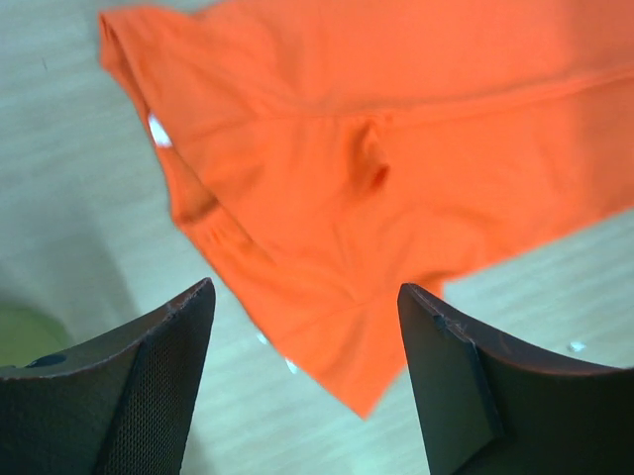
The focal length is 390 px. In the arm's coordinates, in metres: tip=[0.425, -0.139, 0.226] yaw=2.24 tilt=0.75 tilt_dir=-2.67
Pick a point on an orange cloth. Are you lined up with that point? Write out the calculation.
Orange cloth: pixel (370, 145)
Where the gripper would land if lowered straight down: (267, 226)
Gap right in the image ≈ 0.096 m
Gap up in the image ≈ 0.075 m
Image right, in the arm's axes = (cos(yaw), sin(yaw)) = (cos(2.24), sin(2.24)) = (-0.620, 0.784)
Image up, in the arm's axes = (-sin(yaw), cos(yaw)) = (-0.784, -0.620)
Move = gap right × image right + gap up × image up = 0.096 × (-0.620, 0.784) + 0.075 × (-0.784, -0.620) = (-0.118, 0.029) m
New position = tip + move = (0.425, -0.139) + (-0.118, 0.029) = (0.307, -0.110) m
Length of the move = √((-0.118)² + 0.029²) = 0.122 m
Lined up (within 0.02 m)? 0.122 ≥ 0.02, so no
